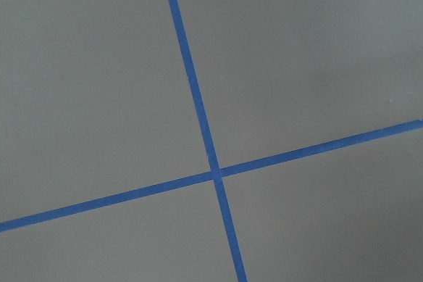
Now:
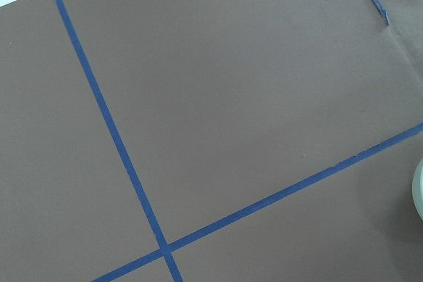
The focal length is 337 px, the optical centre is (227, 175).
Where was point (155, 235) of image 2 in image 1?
[208, 156]
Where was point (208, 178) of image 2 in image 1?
[277, 105]
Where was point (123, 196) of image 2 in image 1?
[180, 107]
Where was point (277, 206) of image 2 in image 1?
[347, 151]
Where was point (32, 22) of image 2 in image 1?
out of view
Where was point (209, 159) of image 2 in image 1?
[283, 83]
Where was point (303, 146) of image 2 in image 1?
[392, 90]
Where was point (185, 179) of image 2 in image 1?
[252, 101]
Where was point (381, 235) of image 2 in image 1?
out of view
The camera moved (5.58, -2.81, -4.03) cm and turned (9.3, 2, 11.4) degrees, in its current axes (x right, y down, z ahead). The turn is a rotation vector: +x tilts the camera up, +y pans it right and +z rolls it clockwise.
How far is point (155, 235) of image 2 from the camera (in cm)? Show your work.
Match in image 1: (208, 156)
Lens distortion: small
Without the rotation = (208, 156) rotated by (-9.3, -2, -11.4) degrees = (198, 216)
Disparity in x = 198 - 155 = 43 px
Pixels from centre = 198 - 227 = -29 px
Depth = (focal length × move right - pixels from centre × move ahead) / disparity = (337 × 5.58 - (-29) × (-4.03)) / 43 = (1880.46 - 116.87) / 43 = 1763.59 / 43 = 41.0 cm
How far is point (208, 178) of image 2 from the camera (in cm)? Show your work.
Match in image 1: (277, 105)
Lens distortion: small
Without the rotation = (277, 105) rotated by (-9.3, -2, -11.4) degrees = (255, 153)
Disparity in x = 255 - 208 = 47 px
Pixels from centre = 255 - 227 = 28 px
Depth = (focal length × move right - pixels from centre × move ahead) / disparity = (337 × 5.58 - 28 × (-4.03)) / 47 = (1880.46 - (-112.84)) / 47 = 1993.3 / 47 = 42.4 cm
